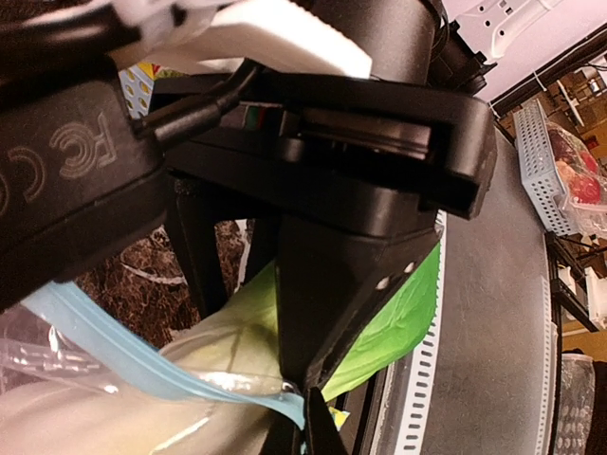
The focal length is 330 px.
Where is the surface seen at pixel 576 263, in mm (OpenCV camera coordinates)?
(705, 88, 601)

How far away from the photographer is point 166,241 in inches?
8.71

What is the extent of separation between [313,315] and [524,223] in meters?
0.63

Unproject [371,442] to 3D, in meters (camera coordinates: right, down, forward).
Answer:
(0.067, 0.187, 0.238)

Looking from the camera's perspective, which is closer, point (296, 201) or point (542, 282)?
point (296, 201)

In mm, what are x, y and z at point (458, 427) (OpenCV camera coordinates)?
(185, 224, 289)

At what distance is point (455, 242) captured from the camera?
38.0cm

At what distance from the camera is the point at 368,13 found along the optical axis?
0.208ft

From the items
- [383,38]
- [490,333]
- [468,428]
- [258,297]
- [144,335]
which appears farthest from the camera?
[490,333]

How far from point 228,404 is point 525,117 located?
829 mm

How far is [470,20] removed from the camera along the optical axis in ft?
0.88

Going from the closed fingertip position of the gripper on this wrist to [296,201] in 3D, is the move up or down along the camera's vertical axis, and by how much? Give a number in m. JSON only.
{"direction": "up", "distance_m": 0.060}

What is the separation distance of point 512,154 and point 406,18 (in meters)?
0.73

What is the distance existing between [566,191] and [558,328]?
0.28 meters

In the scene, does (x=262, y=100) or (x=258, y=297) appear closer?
(x=262, y=100)

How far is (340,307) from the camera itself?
7.7cm

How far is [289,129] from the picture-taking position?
6.7 centimetres

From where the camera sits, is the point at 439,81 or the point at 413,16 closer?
the point at 413,16

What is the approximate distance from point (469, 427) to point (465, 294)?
16.5 centimetres

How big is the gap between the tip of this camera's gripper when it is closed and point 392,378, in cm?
21.3

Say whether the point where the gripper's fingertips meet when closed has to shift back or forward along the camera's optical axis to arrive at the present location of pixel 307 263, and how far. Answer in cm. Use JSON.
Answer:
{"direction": "back", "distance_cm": 1.7}

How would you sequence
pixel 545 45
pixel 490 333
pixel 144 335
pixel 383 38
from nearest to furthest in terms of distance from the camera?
pixel 383 38 → pixel 144 335 → pixel 490 333 → pixel 545 45

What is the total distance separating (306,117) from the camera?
0.07 meters

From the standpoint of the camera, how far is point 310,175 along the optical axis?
0.06 m

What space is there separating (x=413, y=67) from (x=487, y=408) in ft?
1.39

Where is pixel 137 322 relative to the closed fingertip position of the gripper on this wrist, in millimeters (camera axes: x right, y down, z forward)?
(-107, 9, 101)

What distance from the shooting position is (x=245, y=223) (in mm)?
252
